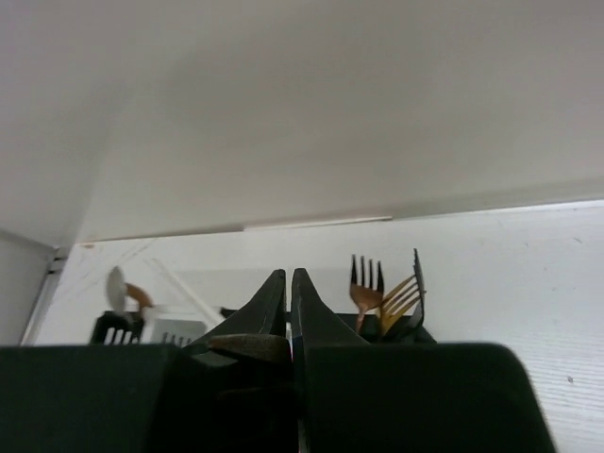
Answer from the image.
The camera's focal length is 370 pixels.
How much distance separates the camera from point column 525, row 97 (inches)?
10.9in.
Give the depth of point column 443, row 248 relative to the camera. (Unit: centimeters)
It's roughly 42.6cm from the lens.
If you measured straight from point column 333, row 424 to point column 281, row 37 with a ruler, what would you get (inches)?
Straight line: 10.7in.
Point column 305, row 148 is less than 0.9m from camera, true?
yes
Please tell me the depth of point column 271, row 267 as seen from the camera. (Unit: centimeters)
The camera is 52.1cm from point column 271, row 267.
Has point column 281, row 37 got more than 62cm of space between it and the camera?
no
